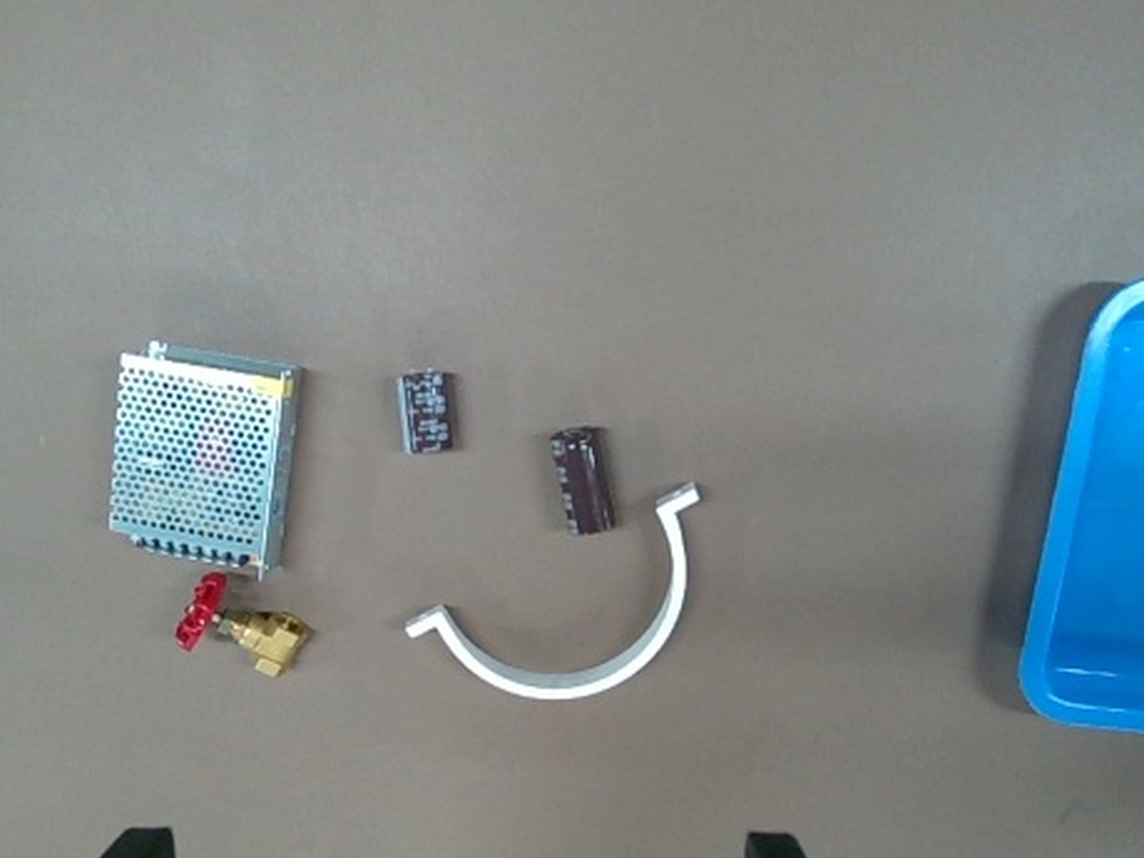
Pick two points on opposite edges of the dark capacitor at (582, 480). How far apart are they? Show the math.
Real size ~ 6.2 cm
Edge pixels: (575, 430), (591, 533)
Apparent size = sqrt((591 - 575)**2 + (533 - 430)**2) = 104 px
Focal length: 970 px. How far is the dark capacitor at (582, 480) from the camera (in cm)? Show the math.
Depth = focal length * real size / apparent size = 970 * 6.2 / 104 = 57.8 cm
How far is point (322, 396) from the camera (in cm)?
60.0
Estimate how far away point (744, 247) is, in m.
0.56
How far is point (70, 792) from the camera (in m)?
0.67
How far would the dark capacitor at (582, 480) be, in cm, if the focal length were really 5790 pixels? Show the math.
Depth = focal length * real size / apparent size = 5790 * 6.2 / 104 = 345.2 cm
